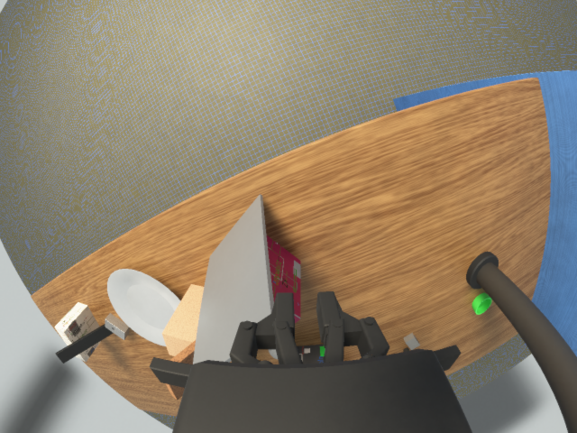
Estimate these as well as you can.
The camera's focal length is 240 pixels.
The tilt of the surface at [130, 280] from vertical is 72°.
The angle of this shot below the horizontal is 69°.
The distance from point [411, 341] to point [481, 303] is 216 millimeters.
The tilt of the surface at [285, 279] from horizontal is 90°.
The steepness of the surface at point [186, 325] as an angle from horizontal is 90°.
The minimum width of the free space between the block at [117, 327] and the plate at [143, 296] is 33 millimeters.
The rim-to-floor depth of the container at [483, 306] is 18 millimeters.
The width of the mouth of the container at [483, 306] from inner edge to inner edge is 47 millimeters.
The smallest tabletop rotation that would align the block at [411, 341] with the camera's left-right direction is 50°.
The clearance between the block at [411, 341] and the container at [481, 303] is 164 millimeters.
